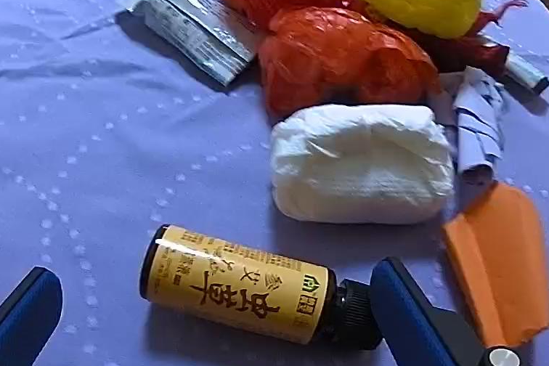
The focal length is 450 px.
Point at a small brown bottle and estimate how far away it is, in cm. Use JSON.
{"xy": [221, 281], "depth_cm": 11.3}
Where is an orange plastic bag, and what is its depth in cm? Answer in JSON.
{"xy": [318, 55], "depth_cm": 15.3}
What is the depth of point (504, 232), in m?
0.122
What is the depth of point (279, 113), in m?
0.184
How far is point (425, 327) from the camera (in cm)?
8.1
